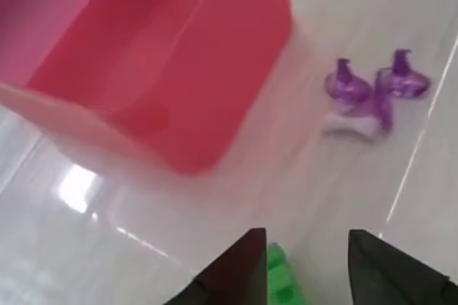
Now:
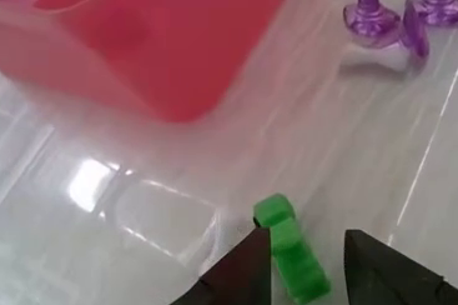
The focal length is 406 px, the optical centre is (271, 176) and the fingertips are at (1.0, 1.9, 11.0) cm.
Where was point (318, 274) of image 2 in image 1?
out of view
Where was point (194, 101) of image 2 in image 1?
[199, 156]
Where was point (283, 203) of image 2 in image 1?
[277, 251]
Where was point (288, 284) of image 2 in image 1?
out of view
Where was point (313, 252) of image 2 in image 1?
[301, 290]
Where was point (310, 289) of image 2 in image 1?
out of view
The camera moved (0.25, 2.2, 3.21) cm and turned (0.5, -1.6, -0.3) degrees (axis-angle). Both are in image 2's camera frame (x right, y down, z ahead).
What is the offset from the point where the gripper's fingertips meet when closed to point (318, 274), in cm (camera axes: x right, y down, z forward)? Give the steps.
Match in image 1: out of view, so can't triangulate
Estimated depth: about 11.2 cm
Right of the camera = (x - centre x) * depth / focal length = (318 - 271) * 11.2 / 406 = 1.3 cm
Down from the camera = (y - centre y) * depth / focal length = (274 - 176) * 11.2 / 406 = 2.7 cm
Offset = (right, down, depth) - fingertips = (1.3, 2.7, 11.2) - (1.0, 1.9, 11.0) = (0.3, 0.8, 0.2) cm
Between the fingers? yes
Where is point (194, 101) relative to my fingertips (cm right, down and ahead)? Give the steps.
Match in image 1: (199, 156)
Lens distortion: small
Corrected for the turn = (199, 156) rotated by (-0.5, 1.6, 0.3) degrees = (211, 159)
Parallax in y = 159 - 101 = 58 px
Pixels from centre = 159 - 176 = -17 px
Depth = (focal length * move down - pixels from centre * move ahead) / parallax = (406 * 2.2 - (-17) * 3.21) / 58 = (893.2 - (-54.57)) / 58 = 947.77 / 58 = 16.3 cm
Right of the camera = (x - centre x) * depth / focal length = (194 - 271) * 16.3 / 406 = -3.1 cm
Down from the camera = (y - centre y) * depth / focal length = (101 - 176) * 16.3 / 406 = -3.0 cm
Offset = (right, down, depth) - fingertips = (-3.1, -3.0, 16.3) - (1.0, 1.9, 11.0) = (-4.1, -4.9, 5.3) cm
Between the fingers? no
